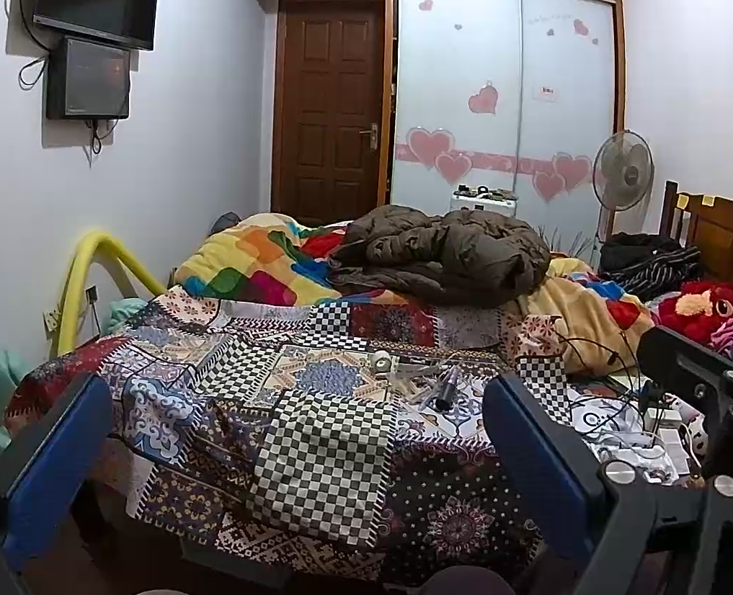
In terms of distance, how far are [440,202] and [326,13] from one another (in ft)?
5.602

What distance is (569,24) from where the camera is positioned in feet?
7.224

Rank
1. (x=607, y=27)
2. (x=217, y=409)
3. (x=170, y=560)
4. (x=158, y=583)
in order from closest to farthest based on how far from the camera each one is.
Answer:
(x=217, y=409) → (x=158, y=583) → (x=170, y=560) → (x=607, y=27)

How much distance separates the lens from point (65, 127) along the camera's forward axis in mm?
1208

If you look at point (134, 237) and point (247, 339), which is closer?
point (247, 339)

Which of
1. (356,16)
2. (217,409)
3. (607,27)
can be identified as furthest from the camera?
(356,16)

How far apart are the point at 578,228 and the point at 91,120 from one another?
9.027ft

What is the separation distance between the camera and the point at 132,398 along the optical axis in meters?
0.612

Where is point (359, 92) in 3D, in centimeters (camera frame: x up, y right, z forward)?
(150.3, -2.0, 302.2)

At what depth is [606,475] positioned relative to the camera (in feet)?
0.275

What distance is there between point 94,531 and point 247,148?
8.958 ft

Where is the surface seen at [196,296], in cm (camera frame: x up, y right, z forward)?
(-0.2, -46.6, 115.8)

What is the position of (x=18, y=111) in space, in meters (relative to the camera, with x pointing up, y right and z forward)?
(0.567, -1.073, 0.970)

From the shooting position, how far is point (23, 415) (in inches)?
24.16

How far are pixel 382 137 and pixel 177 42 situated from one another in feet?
4.364

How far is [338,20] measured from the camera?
9.313 ft

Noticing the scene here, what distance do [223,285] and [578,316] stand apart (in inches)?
37.76

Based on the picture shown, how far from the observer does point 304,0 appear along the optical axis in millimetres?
2803

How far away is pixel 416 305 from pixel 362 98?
2.458m

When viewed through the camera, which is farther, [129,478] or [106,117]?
[106,117]

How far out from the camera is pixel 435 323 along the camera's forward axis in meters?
1.045

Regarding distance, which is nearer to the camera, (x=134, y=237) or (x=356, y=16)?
(x=134, y=237)

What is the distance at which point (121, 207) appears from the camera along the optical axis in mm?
1639
